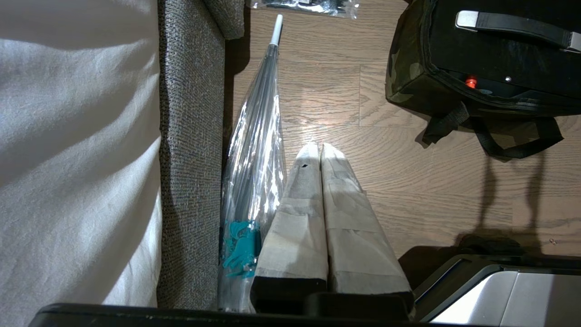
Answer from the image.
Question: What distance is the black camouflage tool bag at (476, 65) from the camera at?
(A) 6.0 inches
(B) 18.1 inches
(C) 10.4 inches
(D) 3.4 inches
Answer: (B)

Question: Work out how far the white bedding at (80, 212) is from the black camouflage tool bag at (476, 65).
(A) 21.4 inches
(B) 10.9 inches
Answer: (A)

